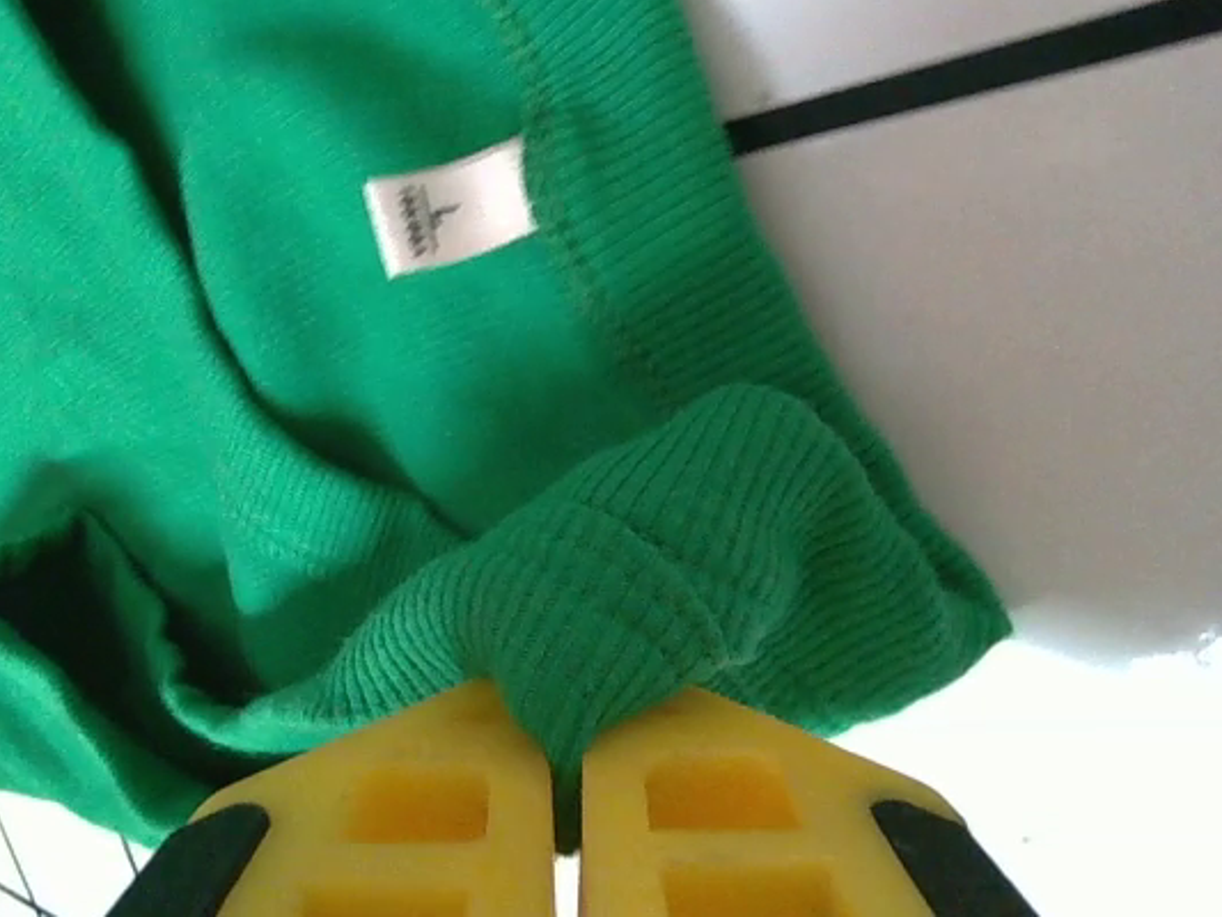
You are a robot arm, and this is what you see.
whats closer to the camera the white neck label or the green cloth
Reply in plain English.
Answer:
The white neck label.
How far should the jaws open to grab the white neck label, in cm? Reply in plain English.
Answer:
Best guess: 1.2 cm.
